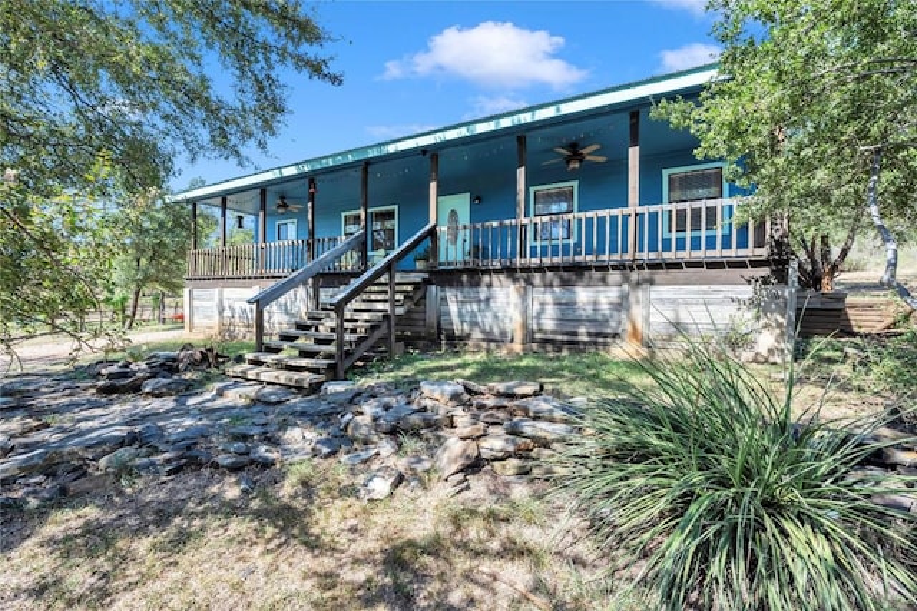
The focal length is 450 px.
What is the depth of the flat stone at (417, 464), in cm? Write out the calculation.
Edges: (399, 464), (432, 461)
Real size ≈ 24.3 cm
Size in pixels = √((432 - 399)² + (464 - 461)²) = 33 px
Depth = focal length · real size / size in pixels = 450 · 24.3 / 33 = 331.4 cm
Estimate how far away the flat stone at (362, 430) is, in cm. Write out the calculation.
Edges: (346, 433), (377, 433)
Real size ≈ 26.8 cm
Size in pixels = 377 - 346 = 31 px
Depth = focal length · real size / size in pixels = 450 · 26.8 / 31 = 389.0 cm
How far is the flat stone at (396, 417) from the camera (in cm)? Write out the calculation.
Edges: (378, 431), (407, 404)
Real size ≈ 35.2 cm
Size in pixels = √((407 - 378)² + (431 - 404)²) = 40 px
Depth = focal length · real size / size in pixels = 450 · 35.2 / 40 = 396.0 cm
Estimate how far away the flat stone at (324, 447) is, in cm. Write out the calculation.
Edges: (311, 447), (341, 447)
Real size ≈ 23.7 cm
Size in pixels = 341 - 311 = 30 px
Depth = focal length · real size / size in pixels = 450 · 23.7 / 30 = 355.5 cm
